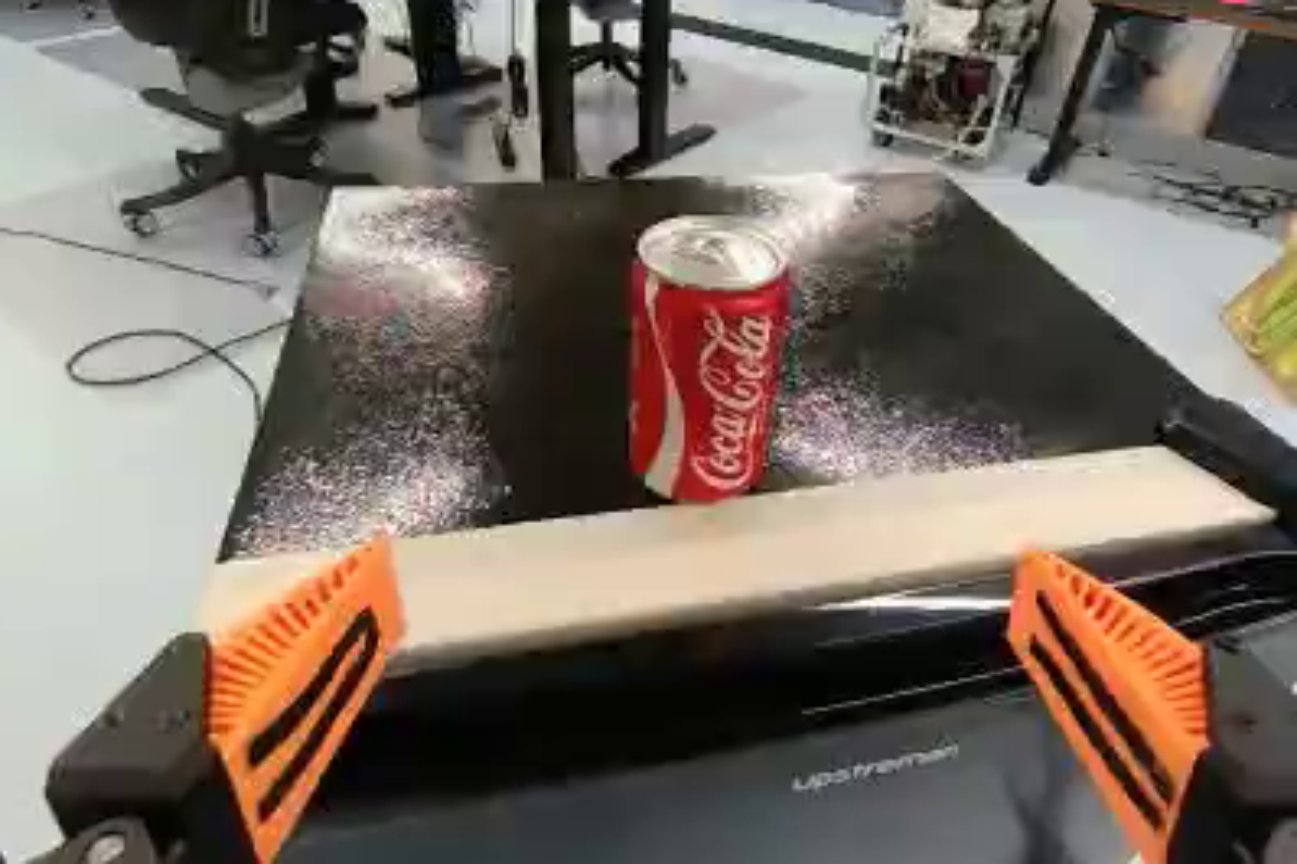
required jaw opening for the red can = 57 mm.
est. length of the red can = 112 mm.
